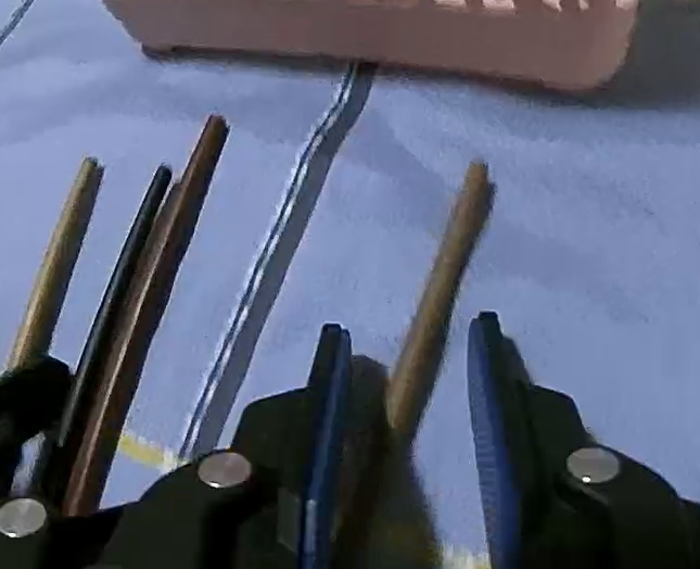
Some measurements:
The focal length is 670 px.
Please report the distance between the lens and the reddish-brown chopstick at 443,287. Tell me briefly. About 135 mm from the camera.
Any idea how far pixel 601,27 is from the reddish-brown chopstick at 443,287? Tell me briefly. Roughly 64 mm.
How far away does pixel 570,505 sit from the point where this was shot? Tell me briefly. Approximately 76 mm.
